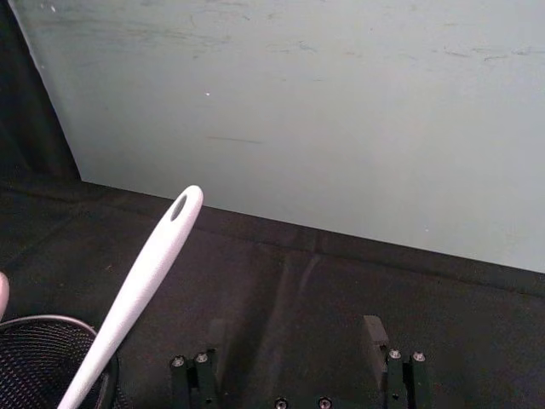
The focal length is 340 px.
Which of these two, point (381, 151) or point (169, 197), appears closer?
point (381, 151)

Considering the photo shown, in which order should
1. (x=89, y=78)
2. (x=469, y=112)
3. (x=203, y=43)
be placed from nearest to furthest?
(x=469, y=112), (x=203, y=43), (x=89, y=78)

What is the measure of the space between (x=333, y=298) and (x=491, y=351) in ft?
0.406

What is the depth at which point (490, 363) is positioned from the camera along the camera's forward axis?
244 mm

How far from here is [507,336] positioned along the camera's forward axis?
0.855 ft

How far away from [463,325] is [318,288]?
120 millimetres

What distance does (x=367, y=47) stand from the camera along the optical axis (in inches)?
20.80

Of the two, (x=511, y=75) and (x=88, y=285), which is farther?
(x=511, y=75)

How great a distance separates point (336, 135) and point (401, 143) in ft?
0.380

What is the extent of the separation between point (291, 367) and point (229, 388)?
0.154 ft

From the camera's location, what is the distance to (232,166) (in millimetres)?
739

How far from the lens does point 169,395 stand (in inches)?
9.12

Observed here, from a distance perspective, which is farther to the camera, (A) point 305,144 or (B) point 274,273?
(A) point 305,144

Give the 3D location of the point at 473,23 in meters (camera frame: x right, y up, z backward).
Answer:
(0.285, 0.258, -0.471)

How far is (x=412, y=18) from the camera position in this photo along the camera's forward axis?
1.606 feet

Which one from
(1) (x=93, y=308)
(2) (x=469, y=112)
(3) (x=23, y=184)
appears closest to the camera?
(1) (x=93, y=308)

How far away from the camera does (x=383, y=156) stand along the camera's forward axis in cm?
61.9

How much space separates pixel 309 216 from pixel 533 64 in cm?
46.1

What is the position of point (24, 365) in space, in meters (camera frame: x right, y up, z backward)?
(-0.126, -0.081, -0.169)

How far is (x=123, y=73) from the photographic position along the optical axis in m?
0.693

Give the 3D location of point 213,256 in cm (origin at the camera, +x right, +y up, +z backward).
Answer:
(-5.9, -5.2, -33.5)

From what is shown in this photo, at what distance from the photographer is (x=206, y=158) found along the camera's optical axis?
2.459ft

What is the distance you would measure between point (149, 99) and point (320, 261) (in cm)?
56.2
